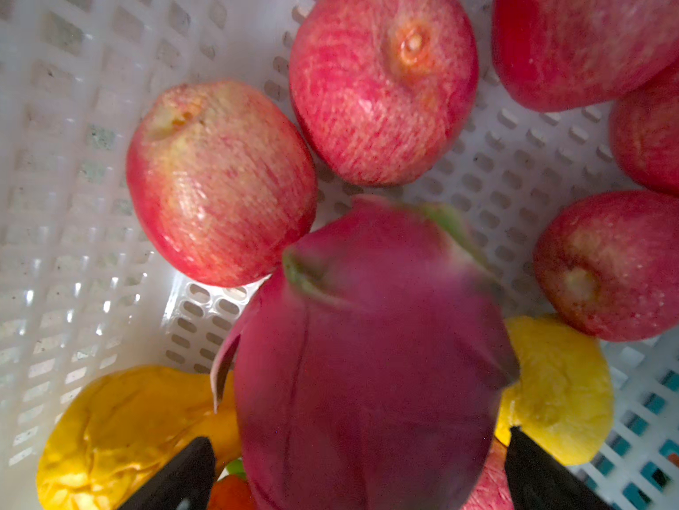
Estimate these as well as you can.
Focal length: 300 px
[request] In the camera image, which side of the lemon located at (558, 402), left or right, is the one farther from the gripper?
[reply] right
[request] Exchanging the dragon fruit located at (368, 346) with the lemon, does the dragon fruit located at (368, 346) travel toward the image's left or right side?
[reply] right
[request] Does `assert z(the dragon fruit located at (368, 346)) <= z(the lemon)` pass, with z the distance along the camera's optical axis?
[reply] yes
